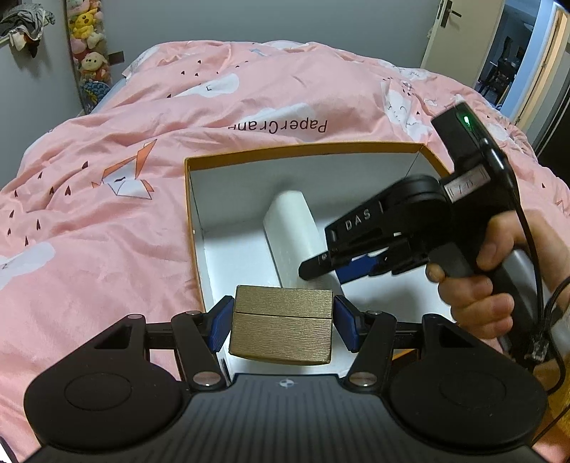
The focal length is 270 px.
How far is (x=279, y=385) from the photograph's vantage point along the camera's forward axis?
0.059 metres

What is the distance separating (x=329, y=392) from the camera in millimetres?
56

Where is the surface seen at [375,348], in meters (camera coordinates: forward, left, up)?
(0.074, -0.028, -0.034)

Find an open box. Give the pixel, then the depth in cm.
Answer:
[303,149], 26.3 cm

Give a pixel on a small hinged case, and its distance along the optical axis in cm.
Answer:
(281,325), 13.2 cm

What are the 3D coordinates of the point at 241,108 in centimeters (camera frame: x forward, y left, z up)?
(43.2, 8.0, 23.2)

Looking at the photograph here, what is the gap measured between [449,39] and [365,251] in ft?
7.439

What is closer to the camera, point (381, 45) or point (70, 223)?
point (70, 223)

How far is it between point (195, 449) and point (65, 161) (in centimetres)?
44.0

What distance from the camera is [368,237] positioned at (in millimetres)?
167

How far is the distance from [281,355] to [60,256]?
242mm

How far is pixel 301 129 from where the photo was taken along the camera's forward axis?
435 millimetres

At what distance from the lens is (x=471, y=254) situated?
0.139m

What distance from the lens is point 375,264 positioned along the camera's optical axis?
22.8 cm

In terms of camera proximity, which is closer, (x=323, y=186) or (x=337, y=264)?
(x=337, y=264)

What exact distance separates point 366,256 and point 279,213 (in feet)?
0.366

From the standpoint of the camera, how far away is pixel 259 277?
0.978ft

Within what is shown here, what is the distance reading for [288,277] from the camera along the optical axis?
0.904 feet

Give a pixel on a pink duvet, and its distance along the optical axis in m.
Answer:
(107, 214), 0.259 m

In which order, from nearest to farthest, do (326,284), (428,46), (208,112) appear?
(326,284) < (208,112) < (428,46)
